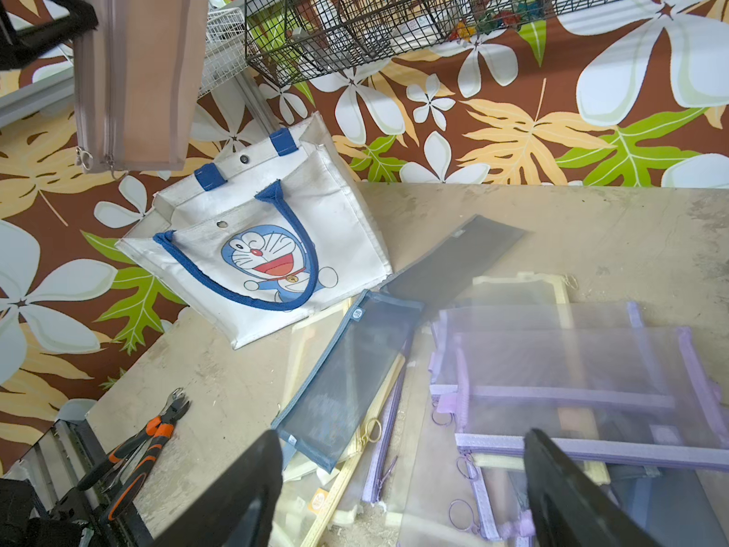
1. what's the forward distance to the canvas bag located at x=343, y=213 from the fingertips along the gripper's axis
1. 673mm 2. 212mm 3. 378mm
3
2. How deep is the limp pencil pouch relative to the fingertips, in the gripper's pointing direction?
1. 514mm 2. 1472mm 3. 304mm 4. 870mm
3
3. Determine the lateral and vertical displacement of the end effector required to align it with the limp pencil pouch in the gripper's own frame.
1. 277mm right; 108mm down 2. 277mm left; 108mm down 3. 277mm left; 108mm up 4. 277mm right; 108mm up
3
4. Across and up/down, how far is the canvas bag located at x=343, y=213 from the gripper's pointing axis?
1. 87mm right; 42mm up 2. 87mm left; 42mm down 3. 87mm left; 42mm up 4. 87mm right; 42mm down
2
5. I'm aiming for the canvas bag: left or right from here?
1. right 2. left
2
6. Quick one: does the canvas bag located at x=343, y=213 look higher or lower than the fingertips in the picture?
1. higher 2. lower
1
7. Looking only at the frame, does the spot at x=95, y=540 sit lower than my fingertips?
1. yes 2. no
1
